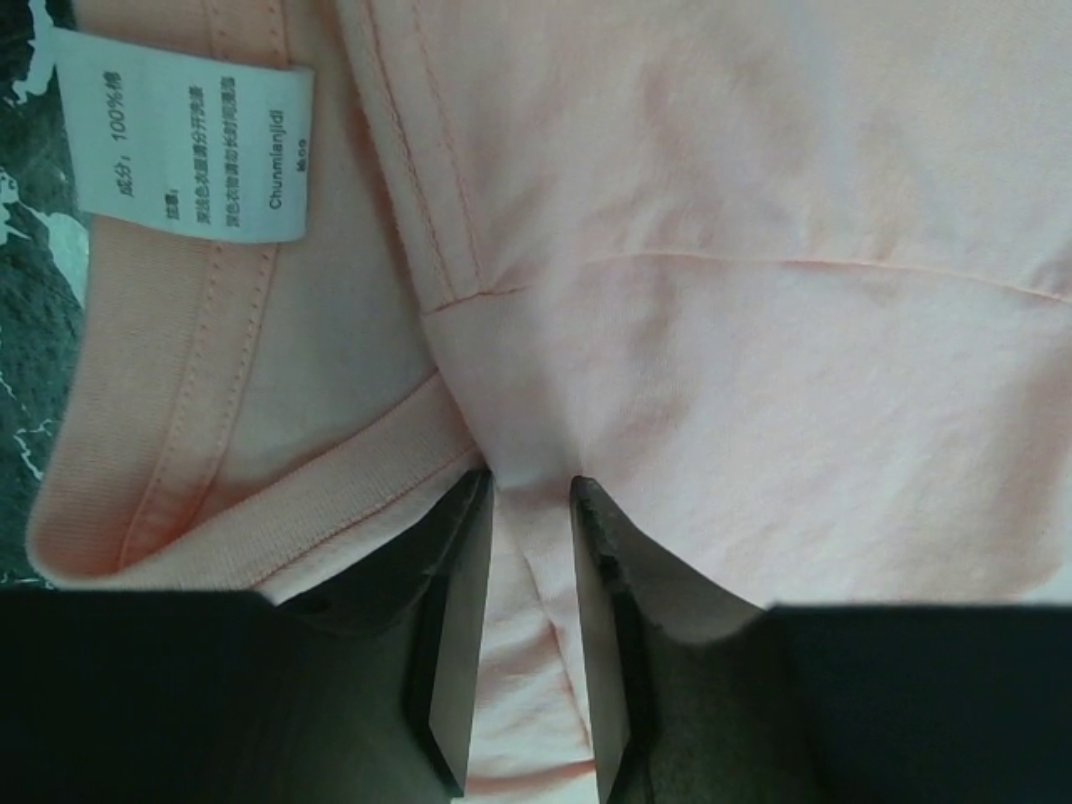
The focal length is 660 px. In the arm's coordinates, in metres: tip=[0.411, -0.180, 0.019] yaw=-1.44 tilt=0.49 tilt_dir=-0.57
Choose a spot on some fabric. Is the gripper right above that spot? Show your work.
Fabric: pixel (721, 258)
Where the gripper would land: (528, 489)
Offset right in the image ≈ 0.042 m
Offset up in the image ≈ 0.051 m
Image right, in the arm's axes = (cos(yaw), sin(yaw)) = (cos(-1.44), sin(-1.44)) = (0.130, -0.991)
Image up, in the arm's axes = (-sin(yaw), cos(yaw)) = (0.991, 0.130)
Move = offset right × image right + offset up × image up = 0.042 × (0.130, -0.991) + 0.051 × (0.991, 0.130) = (0.056, -0.035) m
New position = tip + move = (0.411, -0.180) + (0.056, -0.035) = (0.467, -0.215) m
Length of the move = √(0.056² + (-0.035)²) = 0.066 m
Lined up (within 0.02 m)? 0.066 ≥ 0.02, so no
